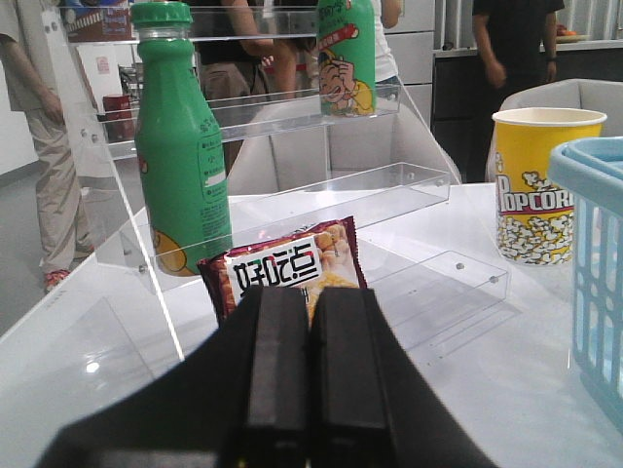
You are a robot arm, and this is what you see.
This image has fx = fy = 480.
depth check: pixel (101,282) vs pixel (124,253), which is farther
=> pixel (101,282)
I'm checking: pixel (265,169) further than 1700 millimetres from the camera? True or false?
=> false
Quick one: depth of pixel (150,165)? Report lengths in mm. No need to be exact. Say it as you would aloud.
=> three hundred fifty-seven millimetres
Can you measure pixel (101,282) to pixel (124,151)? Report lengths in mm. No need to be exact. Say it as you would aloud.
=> two hundred seventy-nine millimetres
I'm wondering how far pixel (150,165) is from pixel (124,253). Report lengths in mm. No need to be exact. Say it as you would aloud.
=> one hundred four millimetres
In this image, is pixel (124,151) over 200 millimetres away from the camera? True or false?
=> true
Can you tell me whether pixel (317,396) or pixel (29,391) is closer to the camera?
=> pixel (317,396)
